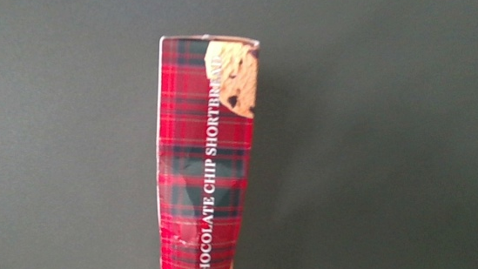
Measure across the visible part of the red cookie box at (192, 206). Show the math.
True span ≈ 3.7 cm
Edge pixels: (158, 205), (242, 208)
Span in the image = sqrt((242 - 158)^2 + (208 - 205)^2) = 84 px
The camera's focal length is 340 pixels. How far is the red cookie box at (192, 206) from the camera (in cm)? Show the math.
Depth = focal length * true span / span in the image = 340 * 3.7 / 84 = 15.0 cm
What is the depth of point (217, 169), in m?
0.143
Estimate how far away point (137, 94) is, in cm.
21.7
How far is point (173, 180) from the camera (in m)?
0.143
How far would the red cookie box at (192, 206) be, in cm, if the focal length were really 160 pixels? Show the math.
Depth = focal length * true span / span in the image = 160 * 3.7 / 84 = 7.0 cm
